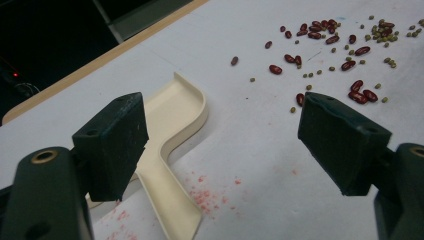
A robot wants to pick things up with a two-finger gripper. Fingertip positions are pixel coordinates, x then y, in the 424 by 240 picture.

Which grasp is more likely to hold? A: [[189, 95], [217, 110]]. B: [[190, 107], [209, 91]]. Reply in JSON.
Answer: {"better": "B", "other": "finger_hits_object"}

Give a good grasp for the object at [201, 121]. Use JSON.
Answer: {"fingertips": [[190, 112], [195, 156]]}

